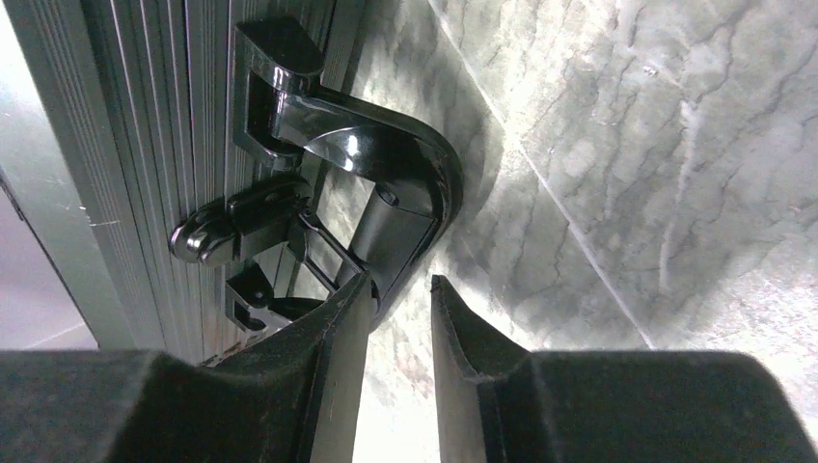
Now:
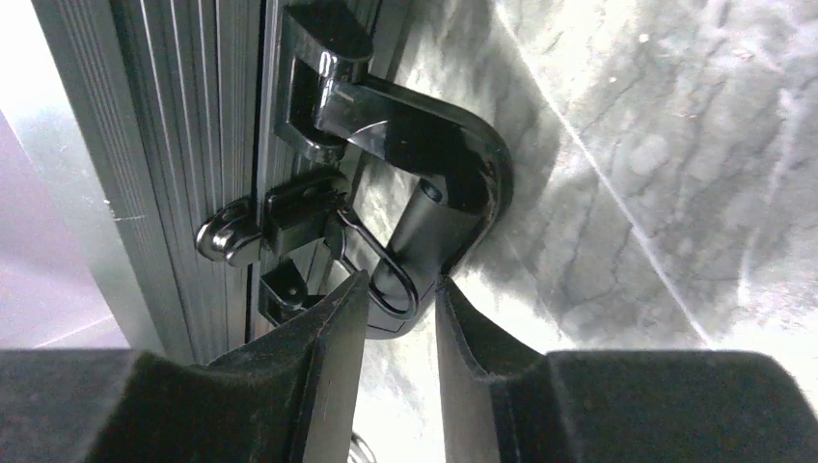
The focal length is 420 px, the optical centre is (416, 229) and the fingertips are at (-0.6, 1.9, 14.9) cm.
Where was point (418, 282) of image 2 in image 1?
[379, 281]
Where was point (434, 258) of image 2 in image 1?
[394, 258]
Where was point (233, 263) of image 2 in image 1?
[208, 264]
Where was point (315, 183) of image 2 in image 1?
[277, 189]
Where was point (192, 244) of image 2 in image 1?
[166, 247]
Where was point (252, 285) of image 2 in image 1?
[219, 289]
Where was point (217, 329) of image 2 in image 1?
[190, 330]
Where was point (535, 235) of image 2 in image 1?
[486, 234]
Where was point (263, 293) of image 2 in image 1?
[230, 297]
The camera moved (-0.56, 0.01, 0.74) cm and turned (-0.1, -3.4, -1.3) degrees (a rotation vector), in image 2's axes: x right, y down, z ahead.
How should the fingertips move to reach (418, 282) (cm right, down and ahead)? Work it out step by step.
Same point in image 1: (379, 281)
Lens distortion: small
With the camera's turn undone = (379, 281) rotated by (0.1, 3.4, 1.3) degrees = (403, 280)
Parallax in x = 403 - 418 = -15 px
Pixels from centre = 403 - 416 = -13 px
Depth = (focal length * move right - pixels from centre * move ahead) / parallax = (420 * (-0.56) - (-13) * 0.74) / (-15) = (-235.2 - (-9.62)) / (-15) = -225.58 / (-15) = 15.0 cm
Right of the camera = (x - centre x) * depth / focal length = (418 - 416) * 15.0 / 420 = 0.1 cm
Down from the camera = (y - centre y) * depth / focal length = (282 - 229) * 15.0 / 420 = 1.9 cm
Offset = (right, down, depth) - fingertips = (0.1, 1.9, 15.0) - (-0.6, 1.9, 14.9) = (0.7, 0.0, 0.1) cm
Between the fingers? yes
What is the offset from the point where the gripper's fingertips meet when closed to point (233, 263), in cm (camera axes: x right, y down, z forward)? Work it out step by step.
Same point in image 1: (208, 264)
Lens distortion: small
With the camera's turn undone = (208, 264) rotated by (0.1, 3.4, 1.3) degrees = (238, 258)
Parallax in x = 238 - 233 = 5 px, too small to triangulate
Estimated depth: about 13.7 cm
Right of the camera = (x - centre x) * depth / focal length = (233 - 416) * 13.7 / 420 = -6.0 cm
Down from the camera = (y - centre y) * depth / focal length = (263 - 229) * 13.7 / 420 = 1.1 cm
Offset = (right, down, depth) - fingertips = (-6.0, 1.1, 13.7) - (-0.6, 1.9, 14.9) = (-5.4, -0.8, -1.2) cm
Between the fingers? no
